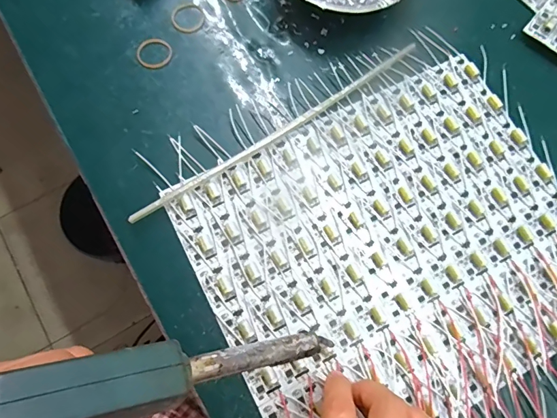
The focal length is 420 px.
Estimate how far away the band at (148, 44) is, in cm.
36.7
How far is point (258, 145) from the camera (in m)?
0.341
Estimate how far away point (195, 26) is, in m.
0.376
